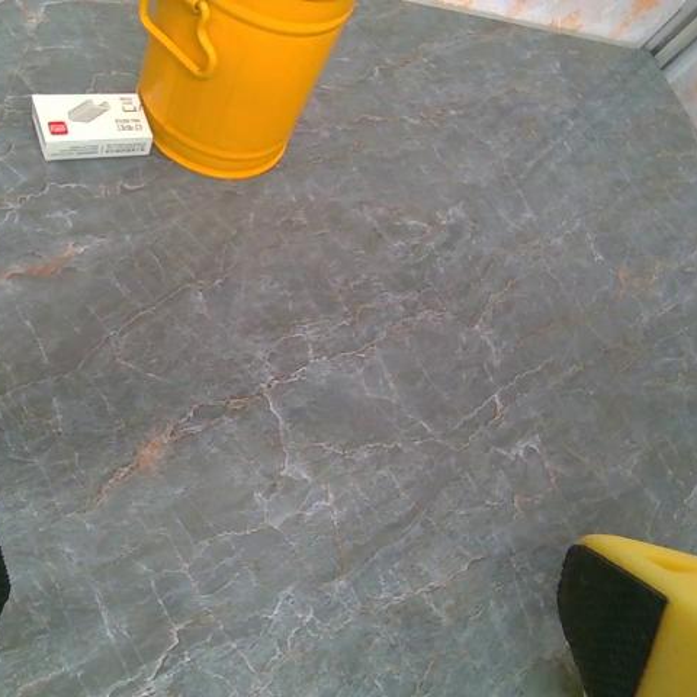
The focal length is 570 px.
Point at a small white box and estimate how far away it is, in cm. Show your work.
Pixel: (92, 125)
Opposite edges: (35, 128), (147, 126)
Size in the image = sqrt((147 - 35)^2 + (128 - 126)^2) = 112 px
Physical size ≈ 5.5 cm
Depth = focal length * physical size / size in the image = 570 * 5.5 / 112 = 28.0 cm
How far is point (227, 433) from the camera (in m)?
0.263
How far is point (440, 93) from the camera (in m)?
0.429
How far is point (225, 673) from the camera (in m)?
0.223
